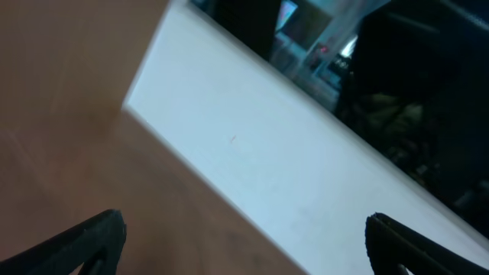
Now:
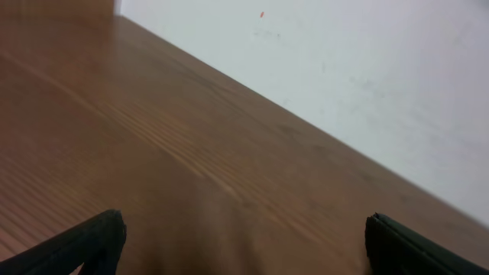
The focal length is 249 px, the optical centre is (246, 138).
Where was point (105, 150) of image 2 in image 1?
hidden
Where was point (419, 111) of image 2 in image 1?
[342, 241]
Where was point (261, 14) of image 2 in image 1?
[233, 138]
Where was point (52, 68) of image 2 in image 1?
[56, 169]
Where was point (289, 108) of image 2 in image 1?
[244, 211]
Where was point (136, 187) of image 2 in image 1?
out of view
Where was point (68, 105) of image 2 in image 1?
[59, 209]
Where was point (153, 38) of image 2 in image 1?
[148, 130]
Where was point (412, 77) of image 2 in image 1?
[338, 215]
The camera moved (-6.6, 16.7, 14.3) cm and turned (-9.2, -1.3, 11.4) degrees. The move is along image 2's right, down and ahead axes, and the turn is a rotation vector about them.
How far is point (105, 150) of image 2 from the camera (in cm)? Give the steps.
In image 1: hidden, so can't triangulate
Depth ≈ 30.4 cm
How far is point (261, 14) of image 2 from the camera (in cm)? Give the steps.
In image 1: (233, 138)
Lens distortion: small
With the camera's turn undone = (233, 138) rotated by (9.2, 1.3, -11.4) degrees = (235, 100)
Disparity in y = 100 − 14 = 86 px
Pixels from centre = 100 − 138 = -38 px
Depth = (focal length × move down − pixels from centre × move ahead) ÷ disparity = (249 × 16.7 − (-38) × 14.3) ÷ 86 = (4158.3 − (-543.4)) ÷ 86 = 4701.7 ÷ 86 = 54.7 cm
